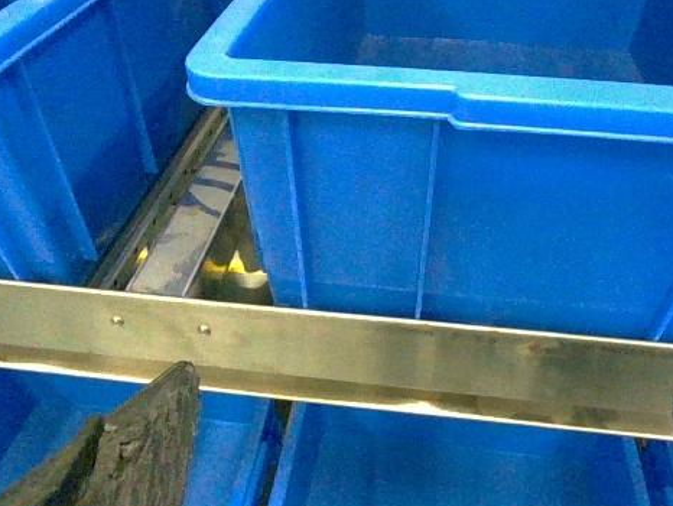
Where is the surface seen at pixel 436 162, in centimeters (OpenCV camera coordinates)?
(4.5, -4.1, 25.8)

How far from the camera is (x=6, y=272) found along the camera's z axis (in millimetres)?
368

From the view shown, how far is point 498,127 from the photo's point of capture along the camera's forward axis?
0.23 meters

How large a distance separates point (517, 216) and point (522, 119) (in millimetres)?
65

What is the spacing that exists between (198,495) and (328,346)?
63.6 centimetres

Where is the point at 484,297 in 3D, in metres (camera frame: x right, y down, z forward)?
(0.083, 0.025, 0.319)

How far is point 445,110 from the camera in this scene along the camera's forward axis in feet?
0.75

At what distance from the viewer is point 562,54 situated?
63.9 cm

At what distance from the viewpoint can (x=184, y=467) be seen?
0.10 metres

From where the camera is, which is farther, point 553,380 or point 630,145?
point 553,380

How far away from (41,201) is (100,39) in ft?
0.36

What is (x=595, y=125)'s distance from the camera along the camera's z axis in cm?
21.4

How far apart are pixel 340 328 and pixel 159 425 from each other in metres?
0.21

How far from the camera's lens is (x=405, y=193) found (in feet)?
0.90

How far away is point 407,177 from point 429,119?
3.5 centimetres

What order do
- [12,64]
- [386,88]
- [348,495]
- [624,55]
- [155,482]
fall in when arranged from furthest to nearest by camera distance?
[348,495] → [624,55] → [12,64] → [386,88] → [155,482]

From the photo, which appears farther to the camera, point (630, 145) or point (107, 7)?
point (107, 7)

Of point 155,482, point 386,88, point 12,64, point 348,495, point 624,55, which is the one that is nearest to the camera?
point 155,482

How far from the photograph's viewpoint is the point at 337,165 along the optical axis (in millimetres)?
271

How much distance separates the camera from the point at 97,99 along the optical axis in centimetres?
37.9

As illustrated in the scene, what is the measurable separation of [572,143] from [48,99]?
27.6cm

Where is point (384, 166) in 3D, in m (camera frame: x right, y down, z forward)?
(0.023, -0.039, 0.265)

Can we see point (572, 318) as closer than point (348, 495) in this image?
Yes
